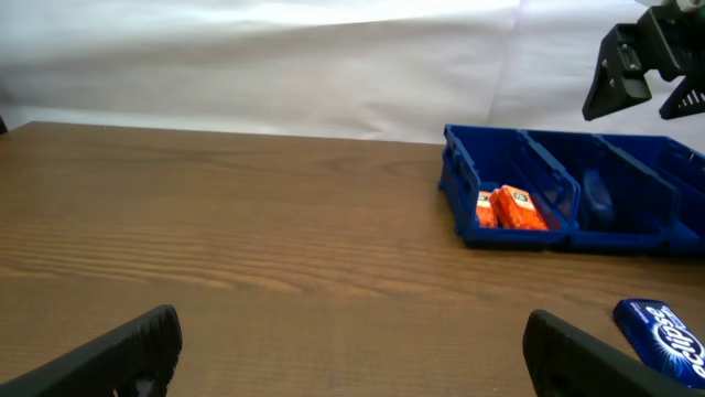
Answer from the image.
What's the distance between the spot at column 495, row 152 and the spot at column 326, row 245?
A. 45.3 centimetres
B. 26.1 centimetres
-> B.
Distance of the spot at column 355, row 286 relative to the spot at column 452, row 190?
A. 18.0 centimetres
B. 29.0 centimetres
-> A.
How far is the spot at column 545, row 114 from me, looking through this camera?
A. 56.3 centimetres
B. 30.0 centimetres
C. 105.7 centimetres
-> A.
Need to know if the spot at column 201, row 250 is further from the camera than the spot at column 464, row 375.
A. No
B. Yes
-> B.
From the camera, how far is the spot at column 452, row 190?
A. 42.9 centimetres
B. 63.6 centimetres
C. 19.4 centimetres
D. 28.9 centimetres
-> A.
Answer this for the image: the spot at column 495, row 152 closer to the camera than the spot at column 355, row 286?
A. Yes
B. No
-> B.
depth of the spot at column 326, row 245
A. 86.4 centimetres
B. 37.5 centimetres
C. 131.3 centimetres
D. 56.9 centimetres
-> B.
